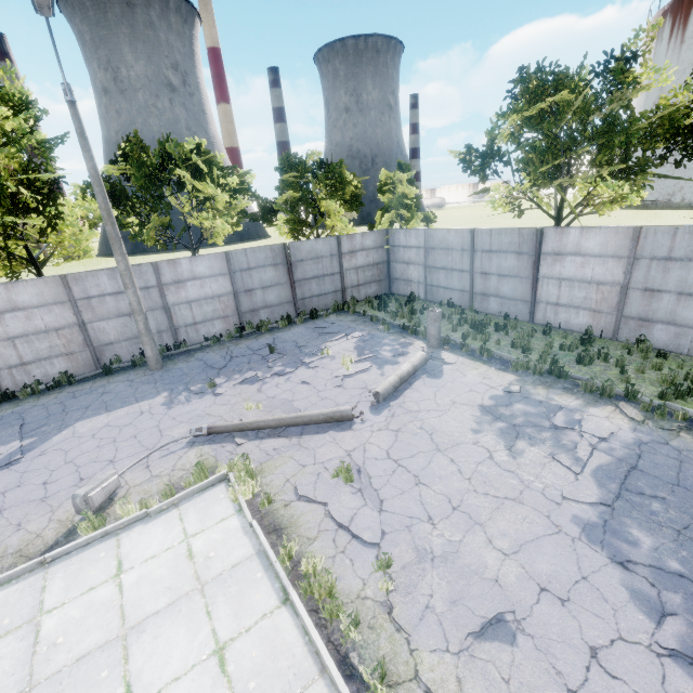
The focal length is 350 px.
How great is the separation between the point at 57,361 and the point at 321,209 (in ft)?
54.5

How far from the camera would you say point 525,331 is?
12.3m

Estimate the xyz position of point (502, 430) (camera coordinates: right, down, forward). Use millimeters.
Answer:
(3584, 1922, 7938)

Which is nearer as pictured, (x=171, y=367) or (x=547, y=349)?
(x=547, y=349)

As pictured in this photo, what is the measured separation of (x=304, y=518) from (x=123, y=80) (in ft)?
285

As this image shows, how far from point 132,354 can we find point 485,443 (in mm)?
13492

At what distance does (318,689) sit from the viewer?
3.93 m

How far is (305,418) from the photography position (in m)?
8.66

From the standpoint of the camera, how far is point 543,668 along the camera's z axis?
393 centimetres

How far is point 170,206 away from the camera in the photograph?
1902cm

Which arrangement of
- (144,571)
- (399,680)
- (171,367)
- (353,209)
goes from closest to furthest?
1. (399,680)
2. (144,571)
3. (171,367)
4. (353,209)

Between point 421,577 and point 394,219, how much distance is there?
60.1ft

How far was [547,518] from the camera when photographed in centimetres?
572

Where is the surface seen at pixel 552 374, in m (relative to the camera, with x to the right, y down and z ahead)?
(5.98, 0.80, 10.05)

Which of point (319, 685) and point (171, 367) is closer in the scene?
point (319, 685)

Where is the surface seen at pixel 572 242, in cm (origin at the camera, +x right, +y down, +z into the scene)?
(790, -366, 1212)

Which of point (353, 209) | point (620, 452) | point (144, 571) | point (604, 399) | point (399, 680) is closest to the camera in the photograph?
point (399, 680)

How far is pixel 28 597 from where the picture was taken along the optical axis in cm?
524

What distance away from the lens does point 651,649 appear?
4004mm

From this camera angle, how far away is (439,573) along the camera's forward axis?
5027 millimetres

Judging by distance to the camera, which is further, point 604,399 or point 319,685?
point 604,399

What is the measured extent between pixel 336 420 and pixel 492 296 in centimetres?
1023

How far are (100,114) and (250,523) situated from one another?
300 feet
